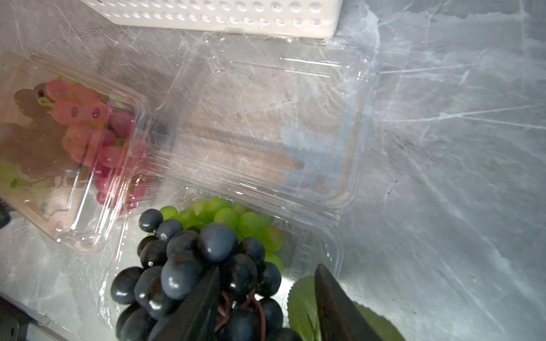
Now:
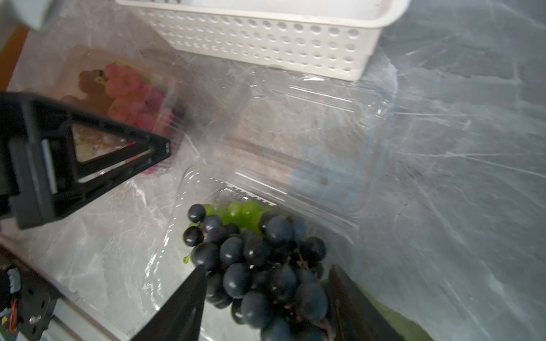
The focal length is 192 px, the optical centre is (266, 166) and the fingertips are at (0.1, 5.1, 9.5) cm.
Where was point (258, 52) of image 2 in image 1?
[208, 13]
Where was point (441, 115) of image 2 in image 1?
[433, 69]
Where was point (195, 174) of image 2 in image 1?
[154, 172]
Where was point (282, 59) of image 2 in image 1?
[237, 19]
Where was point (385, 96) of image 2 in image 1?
[366, 53]
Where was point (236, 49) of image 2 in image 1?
[181, 13]
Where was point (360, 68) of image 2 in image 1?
[331, 18]
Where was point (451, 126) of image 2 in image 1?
[446, 81]
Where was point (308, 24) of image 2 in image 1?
out of view
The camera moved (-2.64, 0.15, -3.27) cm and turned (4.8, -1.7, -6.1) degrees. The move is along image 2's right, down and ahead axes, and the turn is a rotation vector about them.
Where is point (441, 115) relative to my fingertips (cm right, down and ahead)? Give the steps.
Match in image 1: (433, 69)
Lens distortion: small, but non-square pixels can throw off triangulation
Depth by eye ≈ 18.8 cm
Right of the camera ≈ 17.2 cm
Down from the camera ≈ -4.6 cm
Offset = (right, down, depth) − fingertips = (17.2, -4.6, 18.8) − (0.1, 5.1, 9.5) = (17.1, -9.7, 9.3) cm
If I closed now, would that point be between the fingertips? no
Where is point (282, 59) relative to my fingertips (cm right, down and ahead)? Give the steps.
Match in image 1: (237, 19)
Lens distortion: small
With the camera's turn undone = (237, 19) rotated by (-4.8, 1.7, 6.1) degrees = (258, 42)
Disparity in x = 258 − 282 = -24 px
Pixels from centre = 258 − 266 = -8 px
Depth = (focal length × move right − pixels from centre × move ahead) / disparity = (192 × (-2.64) − (-8) × (-3.27)) / (-24) = (-506.88 − 26.16) / (-24) = -533.04 / (-24) = 22.2 cm
Right of the camera ≈ 1.8 cm
Down from the camera ≈ -11.6 cm
Offset = (right, down, depth) − fingertips = (1.8, -11.6, 22.2) − (0.1, 5.1, 9.5) = (1.7, -16.7, 12.7) cm
If I closed now, would that point be between the fingertips? no
